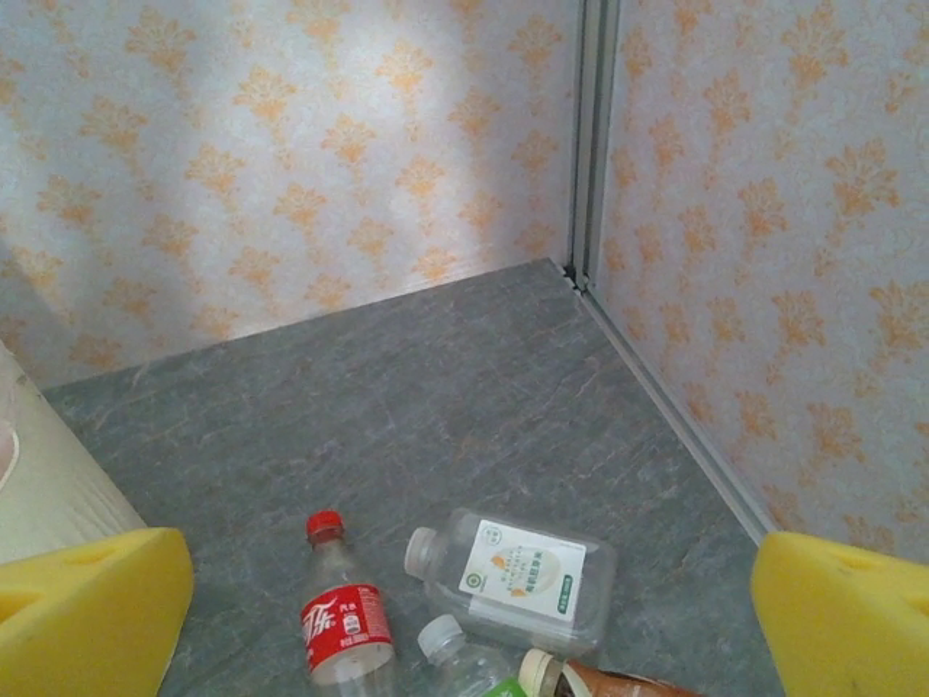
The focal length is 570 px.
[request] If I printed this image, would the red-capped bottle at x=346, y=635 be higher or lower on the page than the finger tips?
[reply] lower
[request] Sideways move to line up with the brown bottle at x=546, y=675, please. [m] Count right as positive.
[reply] +0.053
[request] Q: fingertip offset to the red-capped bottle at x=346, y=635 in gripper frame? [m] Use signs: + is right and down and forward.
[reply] (-0.089, +0.289, +0.201)
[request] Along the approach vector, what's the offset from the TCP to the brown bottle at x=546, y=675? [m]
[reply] 0.186
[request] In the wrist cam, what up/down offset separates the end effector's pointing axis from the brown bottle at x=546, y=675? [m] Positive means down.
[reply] +0.312
